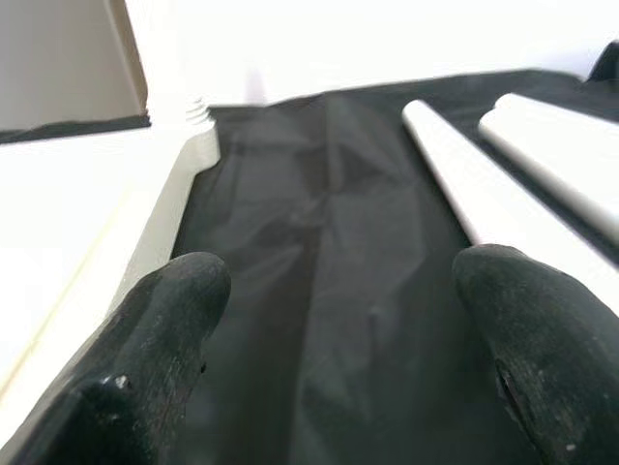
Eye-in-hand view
The camera sees the spot at pixel (560, 355) at a depth of 0.063 m.
Looking through the camera, the spot at pixel (536, 269) is about 0.077 m away.
Relative to the camera, the spot at pixel (395, 287) sits at a depth of 0.198 m.
The Euclidean distance from the spot at pixel (536, 269) to the spot at pixel (560, 355) measures 0.019 m.
The nearer to the camera, of the spot at pixel (246, 154) and the spot at pixel (305, 387), is the spot at pixel (305, 387).
In this photo, of the spot at pixel (274, 249) and the spot at pixel (360, 345), the one closer to the camera is the spot at pixel (360, 345).
Straight-line distance, the spot at pixel (246, 154) to the spot at pixel (395, 287): 0.231 m.
The straight-line distance between the spot at pixel (360, 345) and the spot at pixel (274, 249) is 0.096 m.
